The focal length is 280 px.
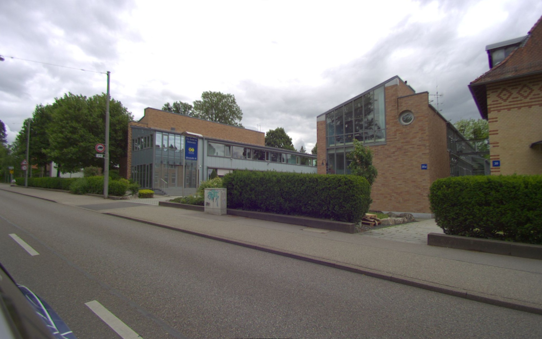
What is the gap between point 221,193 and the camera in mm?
11519

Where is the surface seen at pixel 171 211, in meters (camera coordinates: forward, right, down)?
(12.41, -4.18, 1.85)

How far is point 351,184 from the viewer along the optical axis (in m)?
8.51

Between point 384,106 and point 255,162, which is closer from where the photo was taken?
point 384,106

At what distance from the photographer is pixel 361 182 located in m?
8.53

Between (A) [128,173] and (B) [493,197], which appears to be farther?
(A) [128,173]

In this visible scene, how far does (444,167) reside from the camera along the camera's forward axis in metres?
19.6

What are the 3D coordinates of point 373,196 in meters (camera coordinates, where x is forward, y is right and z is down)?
(8.88, 3.36, 0.85)

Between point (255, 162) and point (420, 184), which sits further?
point (255, 162)

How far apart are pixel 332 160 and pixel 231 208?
11683 millimetres

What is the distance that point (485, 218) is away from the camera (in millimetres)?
6399

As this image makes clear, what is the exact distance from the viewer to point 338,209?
872cm

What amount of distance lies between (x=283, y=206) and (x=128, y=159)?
86.2ft

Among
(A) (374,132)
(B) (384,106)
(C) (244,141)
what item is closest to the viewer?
(B) (384,106)

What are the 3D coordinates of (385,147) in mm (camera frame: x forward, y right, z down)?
(17885, 7510, -1287)

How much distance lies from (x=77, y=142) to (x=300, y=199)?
113ft

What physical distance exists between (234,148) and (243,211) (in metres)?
30.2

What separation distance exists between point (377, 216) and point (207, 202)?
700 cm

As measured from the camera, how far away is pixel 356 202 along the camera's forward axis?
840 centimetres

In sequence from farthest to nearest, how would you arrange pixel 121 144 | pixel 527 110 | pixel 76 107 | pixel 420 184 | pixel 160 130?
pixel 121 144
pixel 76 107
pixel 160 130
pixel 420 184
pixel 527 110

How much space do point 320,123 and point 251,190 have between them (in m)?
11.7

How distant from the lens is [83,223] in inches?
355

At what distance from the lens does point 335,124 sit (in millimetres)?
20466
